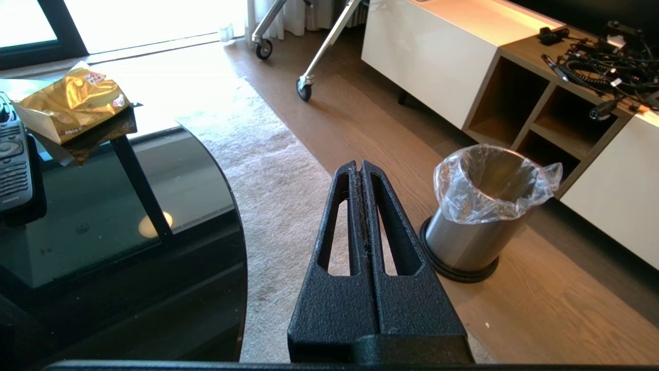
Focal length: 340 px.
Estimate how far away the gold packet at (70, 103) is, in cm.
49.5
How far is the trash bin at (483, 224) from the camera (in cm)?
89.3
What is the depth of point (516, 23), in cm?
110.3
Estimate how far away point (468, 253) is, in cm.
86.0
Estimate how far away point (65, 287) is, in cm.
35.3
